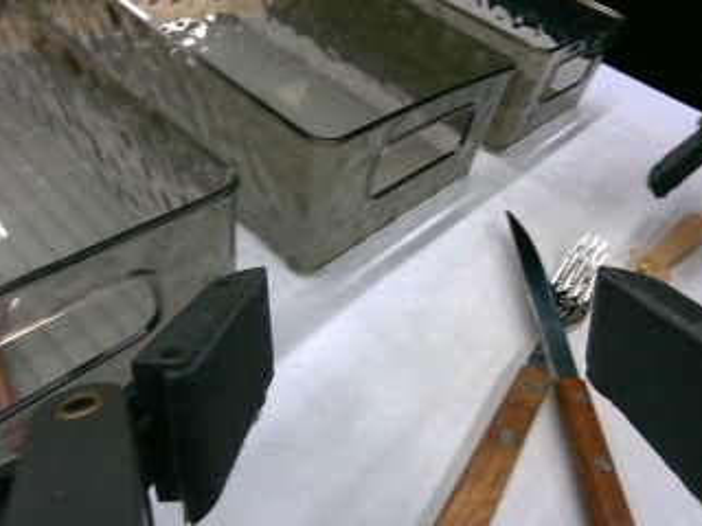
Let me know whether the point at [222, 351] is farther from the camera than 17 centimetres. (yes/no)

No.

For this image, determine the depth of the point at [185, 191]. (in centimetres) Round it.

19 centimetres, roughly.

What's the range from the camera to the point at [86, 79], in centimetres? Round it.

20 centimetres or so.

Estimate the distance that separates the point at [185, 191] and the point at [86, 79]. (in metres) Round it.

That's roughly 0.07 metres.

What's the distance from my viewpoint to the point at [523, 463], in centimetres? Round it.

Estimated at 18 centimetres.

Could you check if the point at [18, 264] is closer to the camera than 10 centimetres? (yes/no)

No.

